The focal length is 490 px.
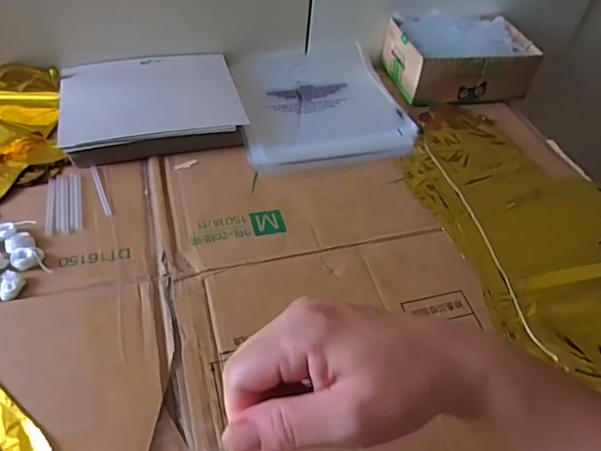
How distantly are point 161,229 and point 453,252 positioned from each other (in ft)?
0.992

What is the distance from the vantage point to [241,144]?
0.595 m

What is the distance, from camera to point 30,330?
1.347ft

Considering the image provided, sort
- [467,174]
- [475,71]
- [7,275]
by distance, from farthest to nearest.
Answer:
[475,71]
[467,174]
[7,275]

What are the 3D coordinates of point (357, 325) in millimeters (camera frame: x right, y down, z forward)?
(25, 45, 218)

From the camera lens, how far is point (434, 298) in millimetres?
469

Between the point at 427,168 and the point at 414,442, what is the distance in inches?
13.06

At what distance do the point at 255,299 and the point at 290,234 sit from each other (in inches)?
3.46

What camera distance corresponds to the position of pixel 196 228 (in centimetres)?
50.2

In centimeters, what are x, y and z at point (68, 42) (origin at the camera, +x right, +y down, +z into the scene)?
(-33.7, -26.6, 71.0)

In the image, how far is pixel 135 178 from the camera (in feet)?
1.807

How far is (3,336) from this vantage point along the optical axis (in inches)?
15.96

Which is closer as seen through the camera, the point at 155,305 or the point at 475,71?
the point at 155,305

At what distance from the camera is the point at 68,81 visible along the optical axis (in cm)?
61.5

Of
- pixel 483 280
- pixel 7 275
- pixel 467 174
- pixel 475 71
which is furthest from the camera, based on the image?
pixel 475 71

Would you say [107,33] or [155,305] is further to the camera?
[107,33]

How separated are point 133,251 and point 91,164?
144 mm

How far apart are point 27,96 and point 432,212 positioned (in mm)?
543

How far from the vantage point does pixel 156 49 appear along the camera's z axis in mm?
742

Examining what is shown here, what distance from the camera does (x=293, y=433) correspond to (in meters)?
0.202

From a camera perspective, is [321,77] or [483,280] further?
[321,77]

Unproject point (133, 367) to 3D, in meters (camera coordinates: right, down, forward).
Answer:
(-0.137, 0.116, 0.398)

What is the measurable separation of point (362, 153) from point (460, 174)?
12.1cm
